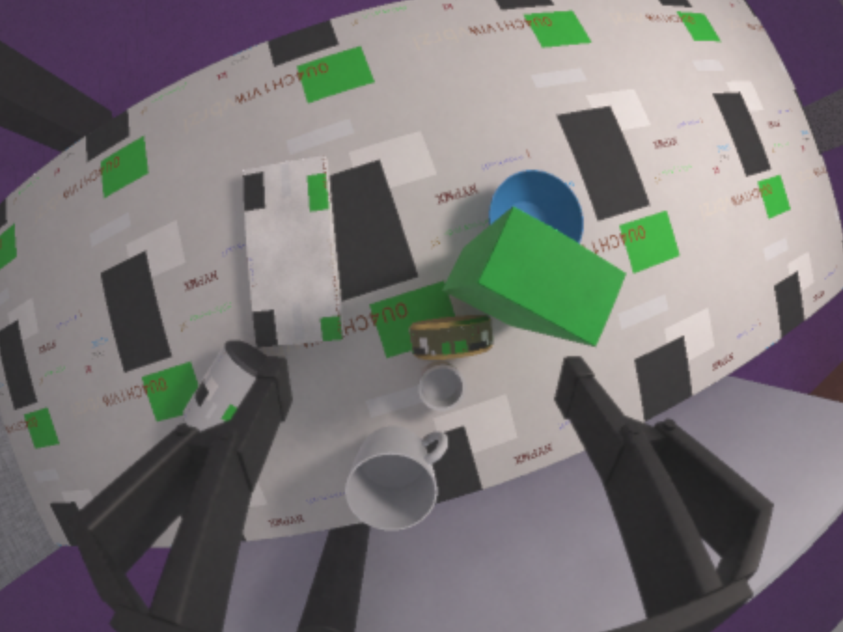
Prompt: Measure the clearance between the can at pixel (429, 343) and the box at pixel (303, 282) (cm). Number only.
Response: 7.5

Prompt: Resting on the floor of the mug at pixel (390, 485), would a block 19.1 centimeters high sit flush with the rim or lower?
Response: No.

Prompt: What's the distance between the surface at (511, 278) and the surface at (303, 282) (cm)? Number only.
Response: 25.8

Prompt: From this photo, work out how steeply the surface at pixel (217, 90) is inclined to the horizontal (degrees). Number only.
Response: 0

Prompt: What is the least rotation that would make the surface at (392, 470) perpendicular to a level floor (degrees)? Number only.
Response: 90

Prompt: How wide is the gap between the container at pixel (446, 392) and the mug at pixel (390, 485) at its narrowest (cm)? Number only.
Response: 2.3

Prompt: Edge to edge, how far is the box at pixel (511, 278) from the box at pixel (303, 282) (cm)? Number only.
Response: 11.5

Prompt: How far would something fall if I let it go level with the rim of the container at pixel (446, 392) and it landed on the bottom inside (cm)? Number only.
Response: 2.9

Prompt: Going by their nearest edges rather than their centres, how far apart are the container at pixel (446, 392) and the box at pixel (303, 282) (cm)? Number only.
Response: 9.4

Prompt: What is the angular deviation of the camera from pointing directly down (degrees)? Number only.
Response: 4

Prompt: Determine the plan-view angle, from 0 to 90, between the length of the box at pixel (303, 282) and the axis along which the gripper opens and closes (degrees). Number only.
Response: 83

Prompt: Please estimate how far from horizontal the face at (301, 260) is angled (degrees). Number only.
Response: 0

